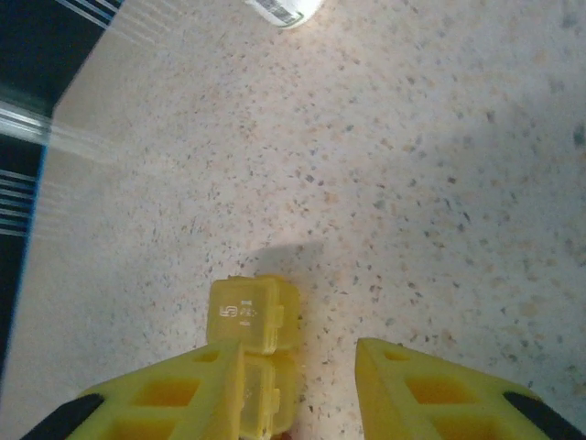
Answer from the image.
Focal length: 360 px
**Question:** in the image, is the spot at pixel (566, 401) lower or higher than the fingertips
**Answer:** In the image, the spot at pixel (566, 401) appears lower than the fingertips.

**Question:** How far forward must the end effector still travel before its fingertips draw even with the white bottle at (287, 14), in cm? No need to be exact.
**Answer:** 14 cm in the pointing direction.

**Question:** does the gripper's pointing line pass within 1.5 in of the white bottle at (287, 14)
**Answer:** nope

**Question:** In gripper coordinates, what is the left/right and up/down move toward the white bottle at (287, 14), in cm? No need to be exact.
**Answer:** You'd move 1 cm left and 9 cm up.

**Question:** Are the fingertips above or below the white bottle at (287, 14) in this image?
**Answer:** In the image, the fingertips are below the white bottle at (287, 14).

